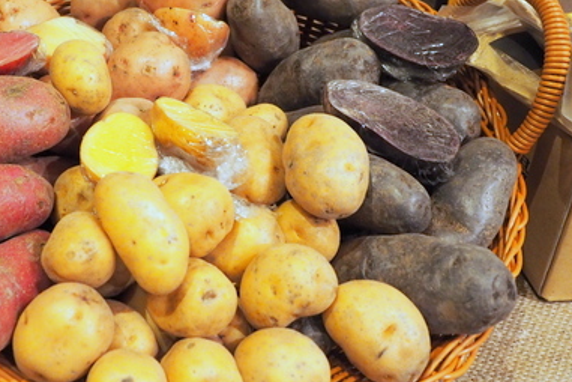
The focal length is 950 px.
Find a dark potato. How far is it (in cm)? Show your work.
Location: (436, 278)
Edge pixels: (341, 247), (514, 304)
Size in the image = √((514 − 341)² + (304 − 247)²) = 182 px
Physical size ≈ 11.5 cm
Distance = focal length × physical size / size in the image = 950 × 11.5 / 182 = 60.0 cm
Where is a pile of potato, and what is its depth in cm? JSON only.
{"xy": [177, 193], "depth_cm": 60.2}
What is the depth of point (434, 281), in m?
0.60
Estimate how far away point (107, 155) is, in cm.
63.6
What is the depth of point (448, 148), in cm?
65.5
